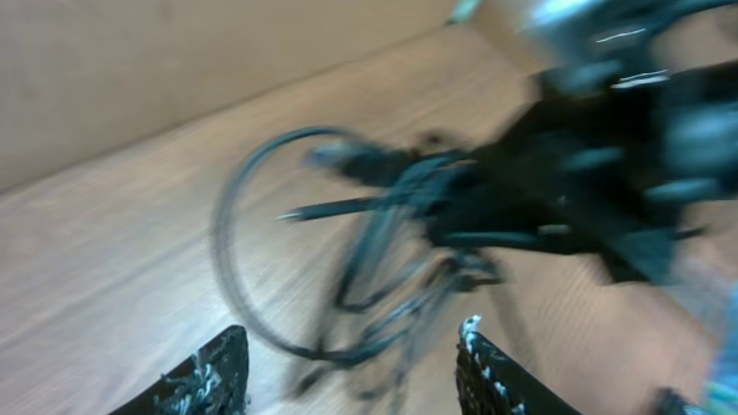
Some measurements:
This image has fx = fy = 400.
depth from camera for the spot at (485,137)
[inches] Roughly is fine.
31
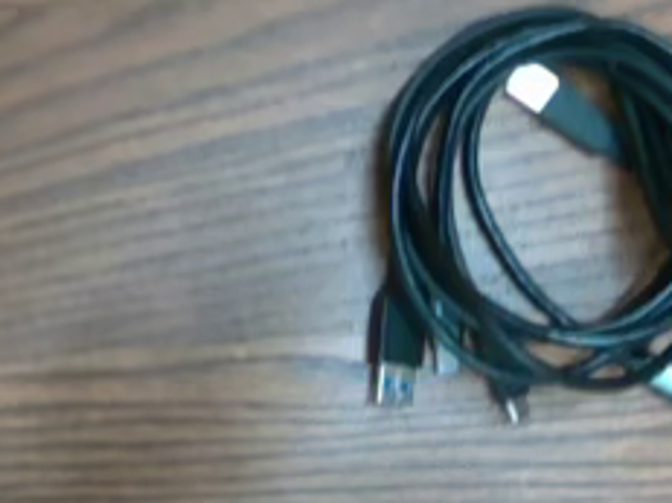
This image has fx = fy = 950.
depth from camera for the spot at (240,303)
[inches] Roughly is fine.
12
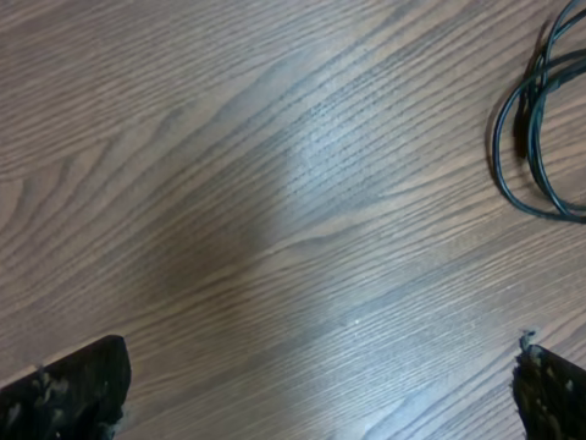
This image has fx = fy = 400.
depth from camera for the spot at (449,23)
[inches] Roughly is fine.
11
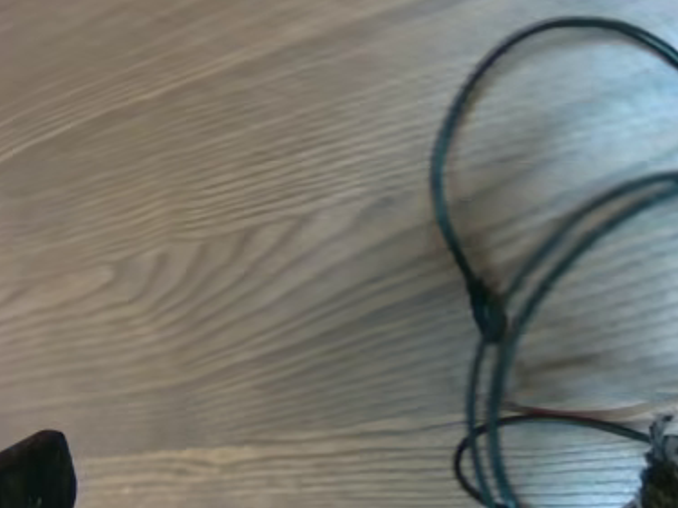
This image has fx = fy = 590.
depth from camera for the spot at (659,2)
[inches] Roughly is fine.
10
